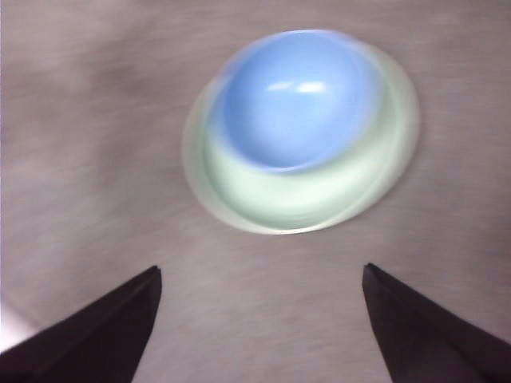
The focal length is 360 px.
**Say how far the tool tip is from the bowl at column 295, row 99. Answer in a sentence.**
Measured from the fingertips, the bowl is 10.9 inches away.

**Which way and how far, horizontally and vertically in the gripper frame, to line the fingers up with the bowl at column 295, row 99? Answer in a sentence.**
In the gripper's frame, pointing the fingers straight at the bowl at column 295, row 99 calls for a shift of 1.4 inches right and 1.0 inches up.

